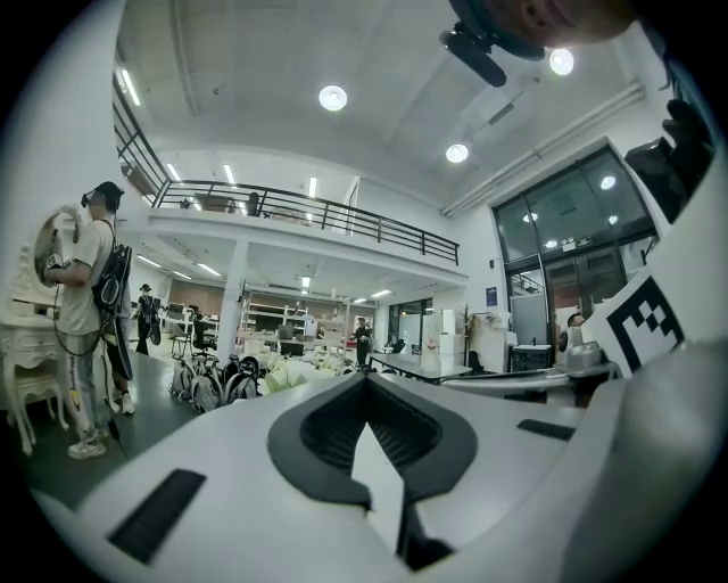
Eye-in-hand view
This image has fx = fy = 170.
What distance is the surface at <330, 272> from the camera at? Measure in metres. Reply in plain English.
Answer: The camera sees the surface at <330, 272> at a depth of 4.23 metres.
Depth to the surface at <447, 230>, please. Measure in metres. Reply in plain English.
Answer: Relative to the camera, the surface at <447, 230> sits at a depth of 4.73 metres.
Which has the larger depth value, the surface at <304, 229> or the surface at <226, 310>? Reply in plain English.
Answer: Given the surface at <304, 229> and the surface at <226, 310>, the farther one from the lens is the surface at <304, 229>.
